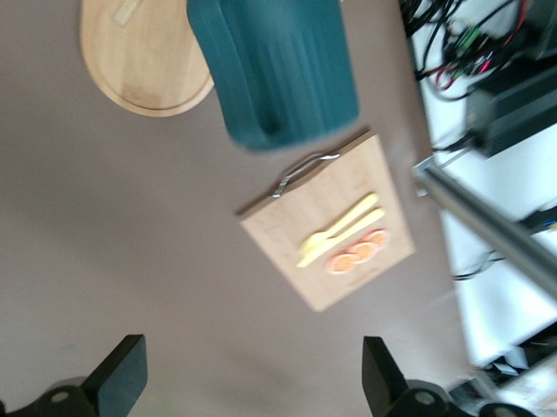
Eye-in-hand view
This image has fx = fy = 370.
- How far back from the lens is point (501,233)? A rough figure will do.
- About 20 in.
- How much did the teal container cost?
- The photo can't tell me that.
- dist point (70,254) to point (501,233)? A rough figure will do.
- About 23 in.
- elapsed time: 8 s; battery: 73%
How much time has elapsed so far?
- 8 s
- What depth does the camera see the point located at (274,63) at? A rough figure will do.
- About 7 in.
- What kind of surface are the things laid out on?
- A plain, smooth greyish-brown tabletop.
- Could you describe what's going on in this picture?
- A robot's gripper, with two dark fingers at the bottom edge, is looking down at a few items on a plain surface. There is a square wooden board with a metal handle holding yellow utensils and orange slices, along with a teal container and a round-cornered wooden board. Cables and dark electronic equipment can be seen off to the right.
